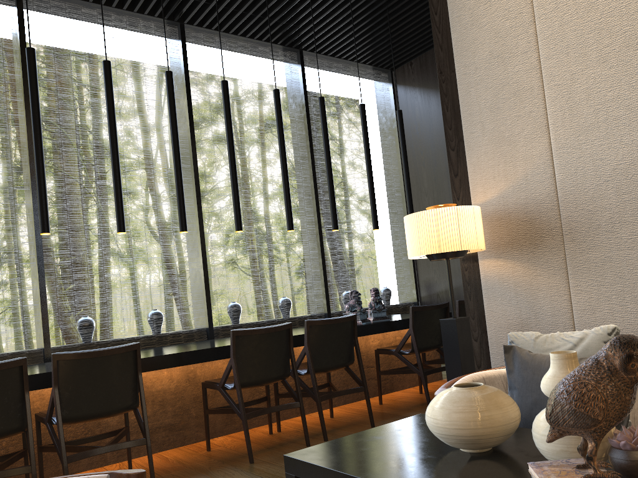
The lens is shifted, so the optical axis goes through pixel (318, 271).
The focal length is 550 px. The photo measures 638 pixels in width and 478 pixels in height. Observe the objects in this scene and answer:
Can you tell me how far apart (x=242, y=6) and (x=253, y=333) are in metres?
3.66

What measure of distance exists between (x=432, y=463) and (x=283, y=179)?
3.73 metres

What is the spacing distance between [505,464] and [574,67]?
6.20 ft

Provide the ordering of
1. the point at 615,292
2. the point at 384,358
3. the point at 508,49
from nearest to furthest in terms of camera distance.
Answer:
the point at 615,292, the point at 508,49, the point at 384,358

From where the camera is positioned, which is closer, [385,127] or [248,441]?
[248,441]

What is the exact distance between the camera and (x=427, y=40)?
6.69m

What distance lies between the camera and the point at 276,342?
3666mm

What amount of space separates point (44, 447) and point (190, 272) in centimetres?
260

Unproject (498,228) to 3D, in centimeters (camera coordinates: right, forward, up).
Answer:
(91, 279, 22)

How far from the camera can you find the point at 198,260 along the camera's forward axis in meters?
5.62

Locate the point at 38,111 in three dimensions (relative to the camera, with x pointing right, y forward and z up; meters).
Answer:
(-1.87, 3.68, 1.07)

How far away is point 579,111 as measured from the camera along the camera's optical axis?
2.42 meters

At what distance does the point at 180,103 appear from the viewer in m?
5.66

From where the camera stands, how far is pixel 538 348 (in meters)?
2.16

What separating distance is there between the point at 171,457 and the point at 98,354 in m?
1.16

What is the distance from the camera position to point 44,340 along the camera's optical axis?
463 centimetres

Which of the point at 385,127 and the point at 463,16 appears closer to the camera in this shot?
the point at 463,16

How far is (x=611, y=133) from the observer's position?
2319 mm

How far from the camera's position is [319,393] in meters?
3.99

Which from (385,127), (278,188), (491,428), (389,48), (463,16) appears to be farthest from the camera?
(385,127)

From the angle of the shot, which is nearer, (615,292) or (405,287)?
(615,292)

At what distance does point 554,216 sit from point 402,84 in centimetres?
530

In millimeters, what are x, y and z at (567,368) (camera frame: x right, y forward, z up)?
(549, 1217, -213)
